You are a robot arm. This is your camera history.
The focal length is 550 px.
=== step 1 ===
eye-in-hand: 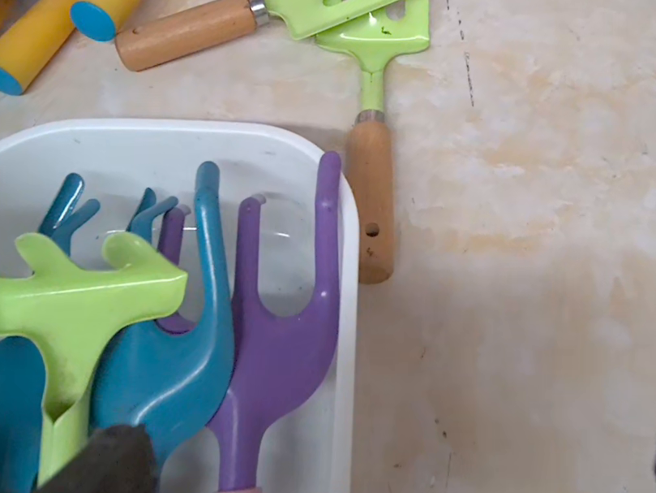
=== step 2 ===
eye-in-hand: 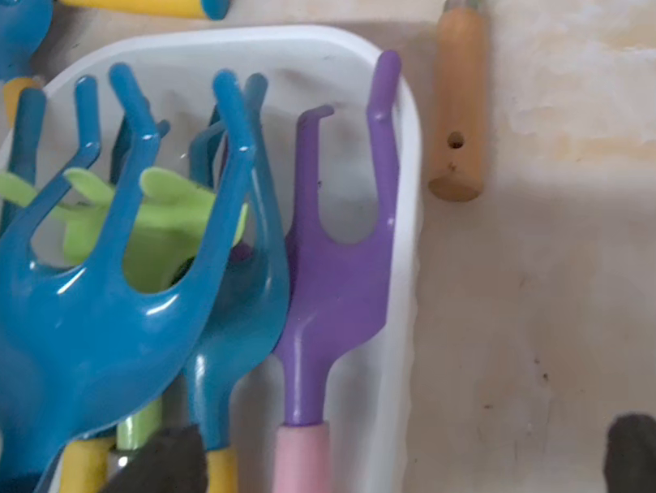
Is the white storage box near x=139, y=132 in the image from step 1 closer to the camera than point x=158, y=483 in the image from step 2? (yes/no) no
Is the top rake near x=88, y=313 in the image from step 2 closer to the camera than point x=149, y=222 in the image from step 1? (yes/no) yes
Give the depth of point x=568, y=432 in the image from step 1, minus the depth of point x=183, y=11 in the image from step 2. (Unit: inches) -2.1 inches
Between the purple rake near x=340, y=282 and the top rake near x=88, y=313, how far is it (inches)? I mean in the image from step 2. about 2.9 inches
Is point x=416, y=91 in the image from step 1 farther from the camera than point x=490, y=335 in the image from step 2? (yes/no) yes
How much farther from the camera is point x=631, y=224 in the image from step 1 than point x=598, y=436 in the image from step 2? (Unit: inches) 3.5 inches
